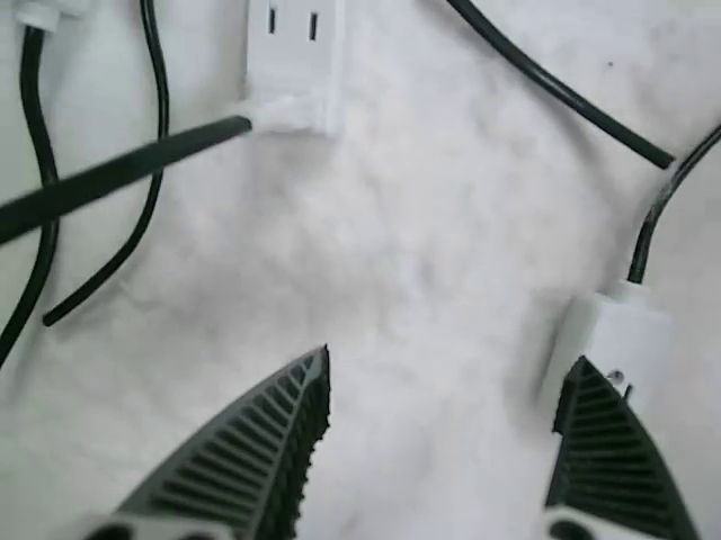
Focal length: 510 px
distance from camera to the white outlet socket @ (291, 51) (centimeters)?
Answer: 15.7 centimeters
Measure how far pixel (9, 348) and the white outlet socket @ (291, 51) are from each other. I need it in centimeters.
Answer: 14.4 centimeters
Which is the far one, pixel (254, 96) or pixel (381, 375)?
Answer: Pixel (381, 375)
Depth reading at pixel (454, 289) (centimeters)?
Answer: 18.6 centimeters
Depth reading at pixel (498, 334) (centimeters)?
Answer: 18.9 centimeters
